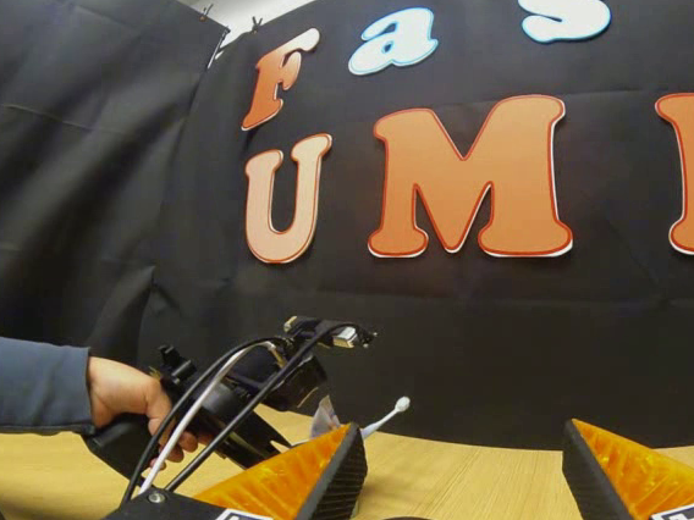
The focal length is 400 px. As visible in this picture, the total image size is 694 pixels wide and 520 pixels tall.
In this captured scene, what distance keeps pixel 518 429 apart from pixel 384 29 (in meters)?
0.999

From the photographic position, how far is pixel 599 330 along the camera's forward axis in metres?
0.482

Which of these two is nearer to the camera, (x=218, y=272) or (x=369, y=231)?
(x=369, y=231)

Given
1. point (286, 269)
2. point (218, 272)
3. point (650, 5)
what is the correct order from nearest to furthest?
point (650, 5)
point (286, 269)
point (218, 272)

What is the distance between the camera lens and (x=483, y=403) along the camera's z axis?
1.946ft

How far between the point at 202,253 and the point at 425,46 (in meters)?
0.821

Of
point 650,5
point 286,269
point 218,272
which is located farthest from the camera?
point 218,272

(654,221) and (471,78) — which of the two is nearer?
(654,221)

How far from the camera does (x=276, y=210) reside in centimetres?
91.8

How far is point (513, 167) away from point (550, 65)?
0.775ft

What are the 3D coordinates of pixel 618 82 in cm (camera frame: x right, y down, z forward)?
(41.5, -33.9, 46.1)

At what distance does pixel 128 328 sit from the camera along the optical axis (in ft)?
3.609

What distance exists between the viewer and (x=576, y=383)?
501mm

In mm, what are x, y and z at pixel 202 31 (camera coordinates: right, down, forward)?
(-604, -909, 1128)

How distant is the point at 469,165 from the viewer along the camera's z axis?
612 mm

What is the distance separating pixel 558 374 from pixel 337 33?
1.025 metres

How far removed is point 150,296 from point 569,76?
1.275 meters

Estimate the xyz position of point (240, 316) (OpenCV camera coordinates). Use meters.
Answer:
(-0.281, 0.160, 0.977)

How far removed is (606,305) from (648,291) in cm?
6.9

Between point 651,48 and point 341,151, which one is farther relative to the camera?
point 341,151

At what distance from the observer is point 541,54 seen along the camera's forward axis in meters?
0.547

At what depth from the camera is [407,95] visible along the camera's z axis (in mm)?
715

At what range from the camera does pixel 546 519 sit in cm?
32.3
